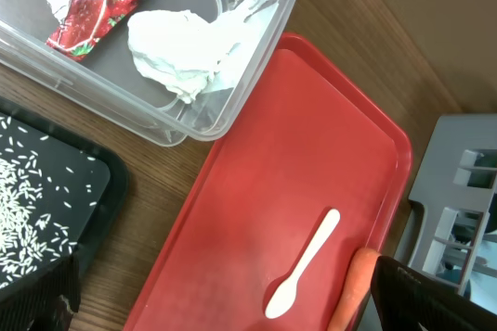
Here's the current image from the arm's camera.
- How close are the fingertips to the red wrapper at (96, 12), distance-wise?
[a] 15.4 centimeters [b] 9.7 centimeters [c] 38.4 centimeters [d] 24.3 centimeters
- [d] 24.3 centimeters
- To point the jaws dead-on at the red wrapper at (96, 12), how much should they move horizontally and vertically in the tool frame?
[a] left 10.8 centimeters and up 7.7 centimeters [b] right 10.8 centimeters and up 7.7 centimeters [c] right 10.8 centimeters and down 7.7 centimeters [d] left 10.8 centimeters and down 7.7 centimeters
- [a] left 10.8 centimeters and up 7.7 centimeters
